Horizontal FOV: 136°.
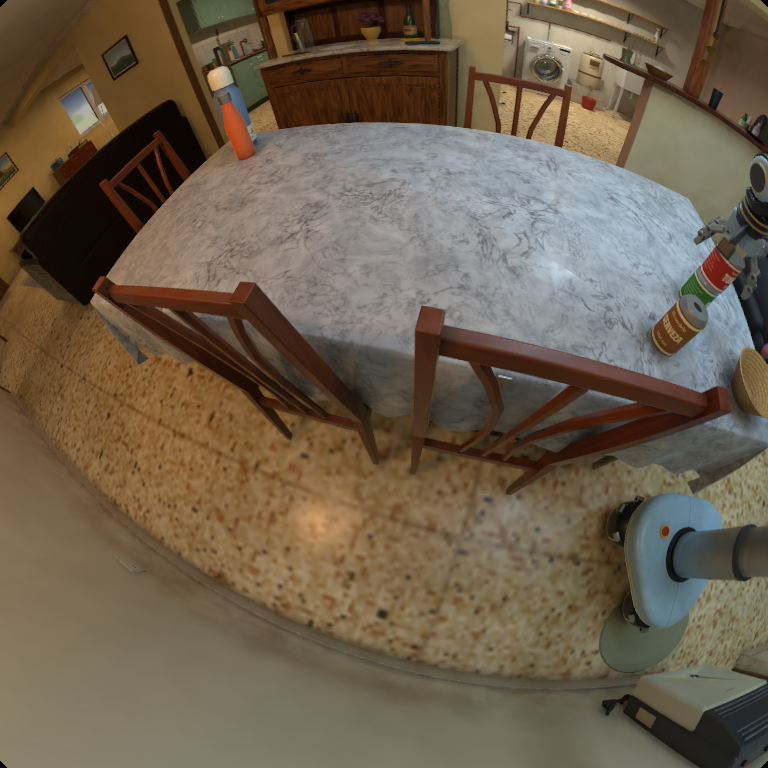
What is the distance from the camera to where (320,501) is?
44.33 inches

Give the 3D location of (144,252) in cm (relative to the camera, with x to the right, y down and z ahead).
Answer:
(-69.4, -38.1, 70.6)

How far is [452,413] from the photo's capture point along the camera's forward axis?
62.4 cm

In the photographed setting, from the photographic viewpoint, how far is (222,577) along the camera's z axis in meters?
1.019

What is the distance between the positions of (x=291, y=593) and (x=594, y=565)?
114.4cm

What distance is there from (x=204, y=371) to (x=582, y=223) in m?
1.589

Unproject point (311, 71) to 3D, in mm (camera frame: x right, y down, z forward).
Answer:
(-410, -1765, 1191)

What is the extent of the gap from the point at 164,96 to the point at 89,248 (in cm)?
169.3

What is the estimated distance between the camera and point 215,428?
4.200 feet

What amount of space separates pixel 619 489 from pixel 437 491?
760 millimetres

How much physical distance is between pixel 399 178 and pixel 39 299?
14.035ft

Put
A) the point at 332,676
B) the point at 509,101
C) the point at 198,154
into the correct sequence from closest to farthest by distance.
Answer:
the point at 332,676
the point at 198,154
the point at 509,101

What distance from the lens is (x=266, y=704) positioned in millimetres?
428

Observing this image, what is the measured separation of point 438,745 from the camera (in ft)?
1.292

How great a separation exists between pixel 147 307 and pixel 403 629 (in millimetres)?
1187

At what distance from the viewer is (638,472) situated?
1.026 m

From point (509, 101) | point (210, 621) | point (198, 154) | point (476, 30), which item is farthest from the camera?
point (509, 101)

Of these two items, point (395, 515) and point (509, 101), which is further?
point (509, 101)

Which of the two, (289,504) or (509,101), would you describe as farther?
(509,101)

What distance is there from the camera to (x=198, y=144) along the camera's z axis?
7.044 ft

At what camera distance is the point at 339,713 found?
18.70 inches

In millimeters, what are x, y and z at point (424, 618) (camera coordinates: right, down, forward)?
(141, 818, 920)

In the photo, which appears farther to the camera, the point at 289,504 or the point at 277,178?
the point at 289,504
